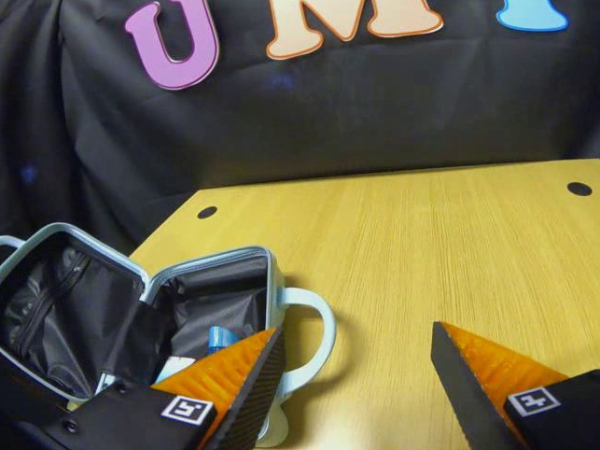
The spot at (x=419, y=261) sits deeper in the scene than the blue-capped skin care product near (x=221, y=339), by 0.062 metres.
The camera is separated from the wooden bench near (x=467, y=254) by 0.407 metres.
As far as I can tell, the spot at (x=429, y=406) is 0.242 metres from the camera.
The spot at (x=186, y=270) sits 0.458 metres from the camera.
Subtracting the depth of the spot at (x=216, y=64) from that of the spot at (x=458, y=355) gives -0.474 metres.
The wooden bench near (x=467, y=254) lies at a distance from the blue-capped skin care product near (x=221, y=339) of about 0.389 metres.
